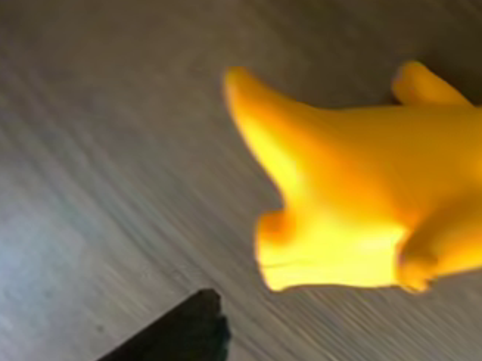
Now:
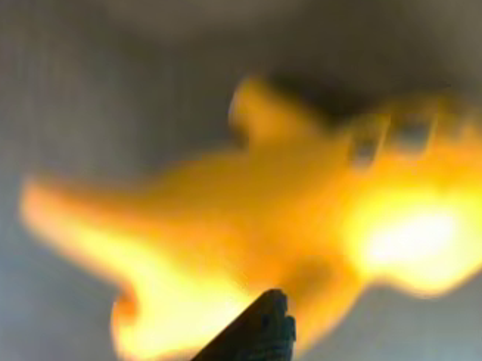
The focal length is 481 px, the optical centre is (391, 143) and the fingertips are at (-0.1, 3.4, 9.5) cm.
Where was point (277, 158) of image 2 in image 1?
[440, 113]
